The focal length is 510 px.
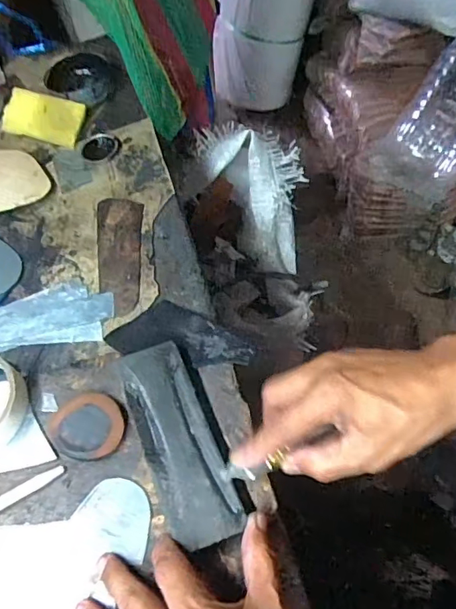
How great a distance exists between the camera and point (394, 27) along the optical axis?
4.423ft

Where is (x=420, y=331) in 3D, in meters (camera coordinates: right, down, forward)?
(0.536, 0.076, 1.432)

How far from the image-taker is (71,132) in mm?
569

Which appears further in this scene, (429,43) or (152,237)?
(429,43)

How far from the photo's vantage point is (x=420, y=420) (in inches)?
12.20

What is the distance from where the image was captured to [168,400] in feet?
1.27

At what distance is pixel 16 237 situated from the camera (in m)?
0.52

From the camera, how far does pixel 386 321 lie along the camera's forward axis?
4.773ft

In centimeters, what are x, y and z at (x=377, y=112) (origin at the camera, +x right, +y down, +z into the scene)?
(43.2, -55.5, 147.7)

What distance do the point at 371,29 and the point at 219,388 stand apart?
133.3 centimetres

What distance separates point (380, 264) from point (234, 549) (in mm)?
1250

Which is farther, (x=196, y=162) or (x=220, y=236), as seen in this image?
(x=220, y=236)

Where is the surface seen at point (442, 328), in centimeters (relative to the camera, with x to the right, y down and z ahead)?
(59.0, 6.7, 141.4)

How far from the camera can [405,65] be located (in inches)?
57.75

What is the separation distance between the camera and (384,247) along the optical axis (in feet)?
4.90

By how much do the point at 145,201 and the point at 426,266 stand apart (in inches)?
45.23

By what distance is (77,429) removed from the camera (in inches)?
15.14

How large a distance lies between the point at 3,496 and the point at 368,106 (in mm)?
1437

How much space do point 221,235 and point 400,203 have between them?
73.3 centimetres

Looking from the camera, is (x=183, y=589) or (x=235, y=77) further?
(x=235, y=77)

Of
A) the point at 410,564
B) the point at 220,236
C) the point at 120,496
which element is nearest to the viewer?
the point at 120,496

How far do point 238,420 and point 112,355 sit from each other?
121 mm

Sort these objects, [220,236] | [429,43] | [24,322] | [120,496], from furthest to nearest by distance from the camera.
[429,43] > [220,236] > [24,322] > [120,496]
